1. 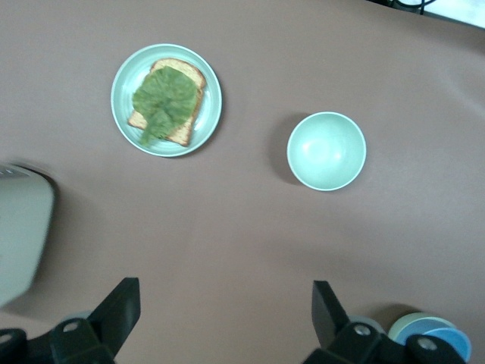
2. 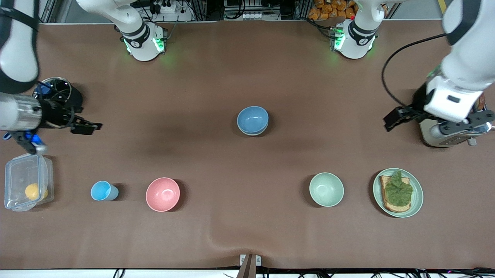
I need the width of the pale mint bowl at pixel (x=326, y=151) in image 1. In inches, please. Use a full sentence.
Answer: Side to side, the width of the pale mint bowl at pixel (x=326, y=151) in image 1 is about 5.4 inches.
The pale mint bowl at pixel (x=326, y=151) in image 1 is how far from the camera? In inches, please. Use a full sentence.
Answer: Seen from the camera, the pale mint bowl at pixel (x=326, y=151) in image 1 lies at a depth of 21.6 inches.
